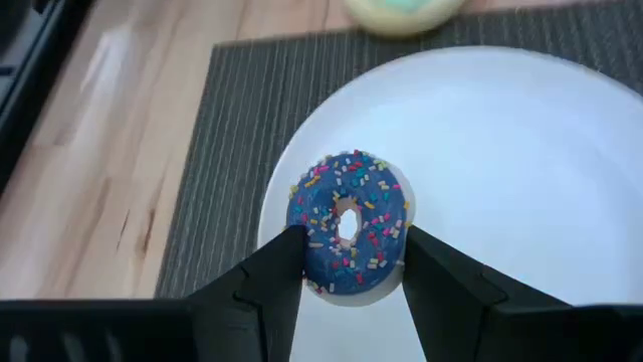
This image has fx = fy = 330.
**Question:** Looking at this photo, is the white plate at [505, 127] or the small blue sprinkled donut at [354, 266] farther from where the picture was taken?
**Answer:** the white plate

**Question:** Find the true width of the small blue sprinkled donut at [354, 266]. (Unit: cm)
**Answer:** roughly 3.9 cm

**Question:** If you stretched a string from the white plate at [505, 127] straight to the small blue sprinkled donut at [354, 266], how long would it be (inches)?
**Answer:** roughly 5.2 in

